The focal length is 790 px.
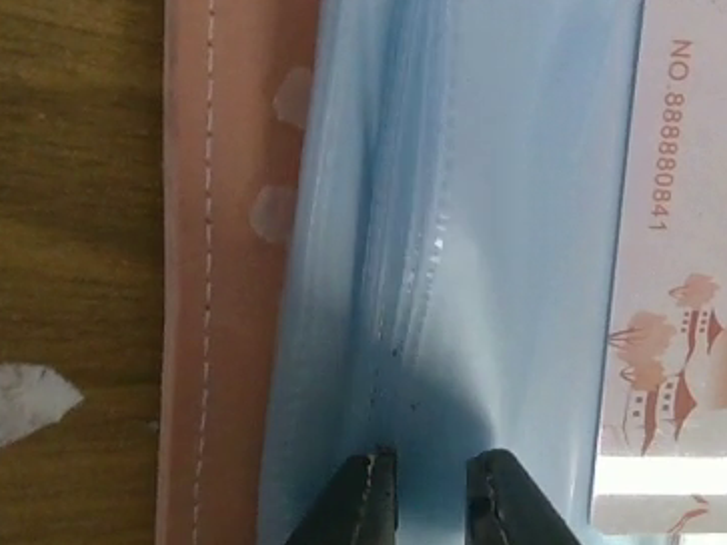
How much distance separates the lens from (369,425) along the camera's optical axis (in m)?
0.094

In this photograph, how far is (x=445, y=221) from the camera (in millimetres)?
90

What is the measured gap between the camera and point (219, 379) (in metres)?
0.091

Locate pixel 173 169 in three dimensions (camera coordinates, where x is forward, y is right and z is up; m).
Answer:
(0.084, -0.020, 0.011)

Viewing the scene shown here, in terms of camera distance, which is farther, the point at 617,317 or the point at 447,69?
the point at 617,317

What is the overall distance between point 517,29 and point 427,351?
3.9cm

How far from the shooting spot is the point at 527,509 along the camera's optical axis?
0.076m

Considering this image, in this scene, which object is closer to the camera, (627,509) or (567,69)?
(567,69)

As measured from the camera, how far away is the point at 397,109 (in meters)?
0.085

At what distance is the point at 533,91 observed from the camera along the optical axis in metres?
0.093

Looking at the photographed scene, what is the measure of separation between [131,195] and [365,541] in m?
0.042

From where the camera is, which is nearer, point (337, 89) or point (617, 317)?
point (337, 89)

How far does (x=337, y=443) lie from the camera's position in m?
0.095

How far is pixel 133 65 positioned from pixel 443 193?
3.6cm

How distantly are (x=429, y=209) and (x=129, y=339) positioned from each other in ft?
0.117

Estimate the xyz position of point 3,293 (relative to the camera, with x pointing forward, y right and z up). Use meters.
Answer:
(0.080, -0.035, -0.002)

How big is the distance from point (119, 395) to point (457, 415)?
4.0 cm

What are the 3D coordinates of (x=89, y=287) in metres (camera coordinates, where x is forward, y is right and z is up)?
(0.084, -0.028, -0.001)

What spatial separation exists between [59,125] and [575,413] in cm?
7.6

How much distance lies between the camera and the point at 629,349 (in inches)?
4.40

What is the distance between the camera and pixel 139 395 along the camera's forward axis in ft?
0.293
